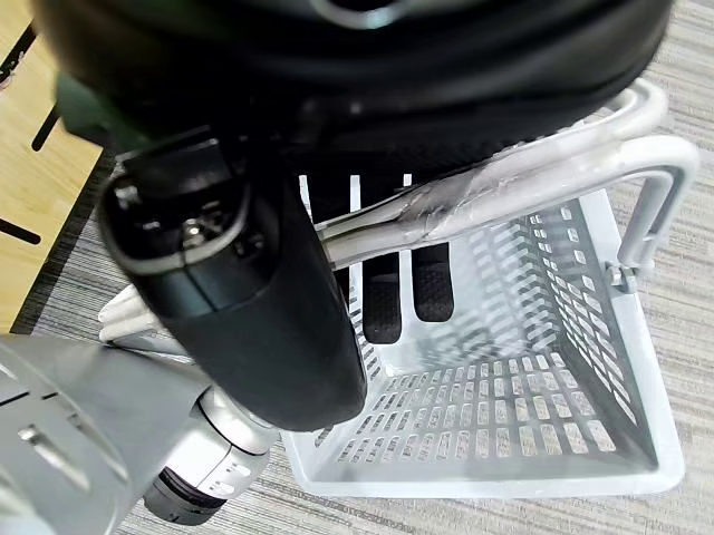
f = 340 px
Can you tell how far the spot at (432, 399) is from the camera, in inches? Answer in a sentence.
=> The depth of the spot at (432, 399) is 13.2 inches.
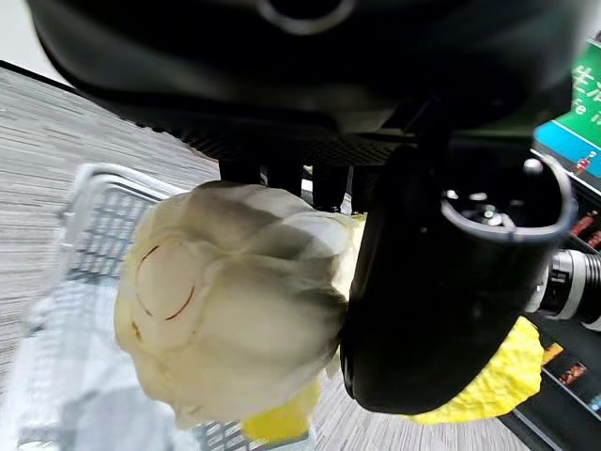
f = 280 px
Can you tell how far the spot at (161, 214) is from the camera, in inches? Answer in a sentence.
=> The depth of the spot at (161, 214) is 4.1 inches.
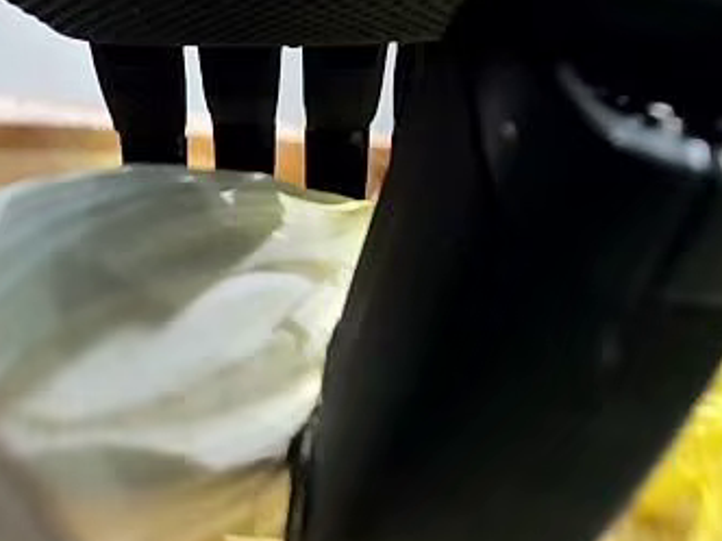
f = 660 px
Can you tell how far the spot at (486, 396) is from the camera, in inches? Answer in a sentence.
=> The depth of the spot at (486, 396) is 2.5 inches.
